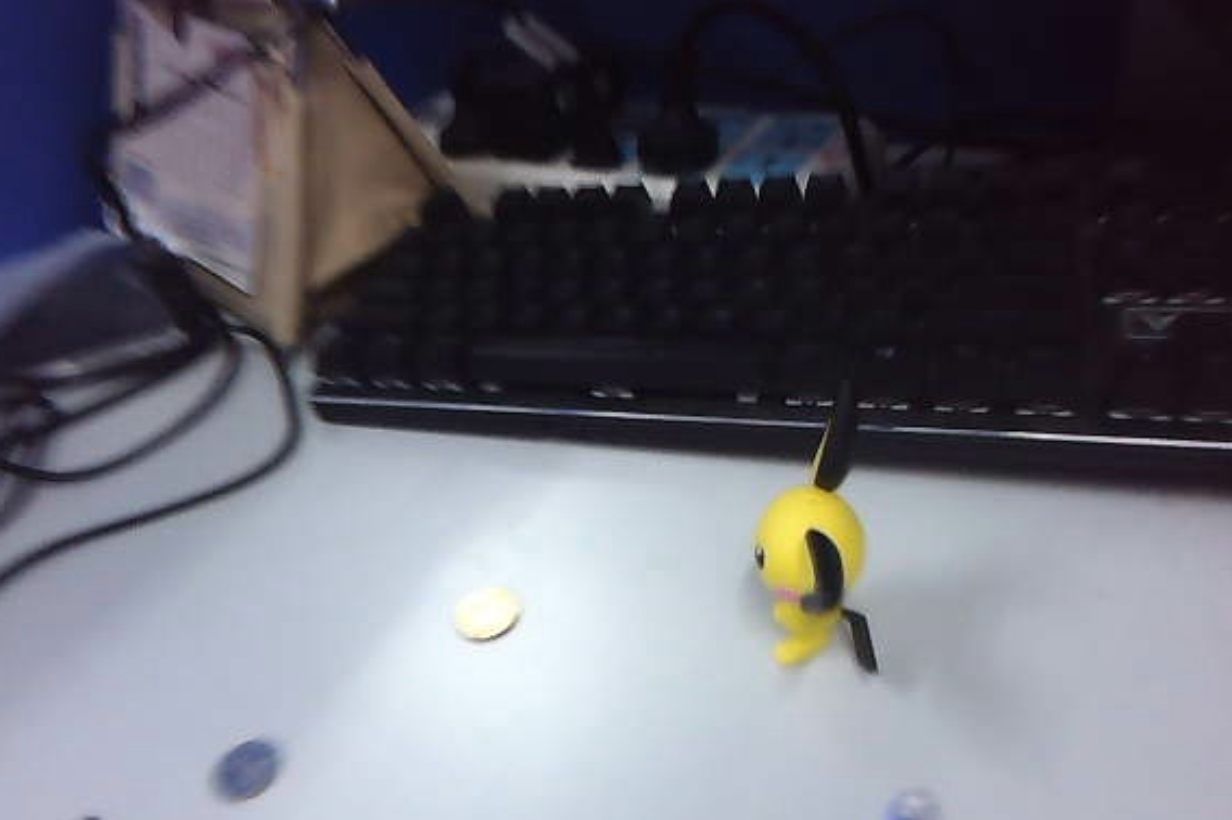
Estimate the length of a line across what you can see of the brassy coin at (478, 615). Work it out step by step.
True size ≈ 2.2 cm
Opposite edges: (454, 615), (521, 615)
Size in pixels = 521 - 454 = 67 px
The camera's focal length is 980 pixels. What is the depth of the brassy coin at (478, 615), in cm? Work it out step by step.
Depth = focal length · true size / size in pixels = 980 · 2.2 / 67 = 32.2 cm
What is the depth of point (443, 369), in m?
0.377
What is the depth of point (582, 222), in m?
0.426
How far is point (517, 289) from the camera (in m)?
0.397
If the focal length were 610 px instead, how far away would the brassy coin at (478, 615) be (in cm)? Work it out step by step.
Depth = focal length · true size / size in pixels = 610 · 2.2 / 67 = 20.0 cm
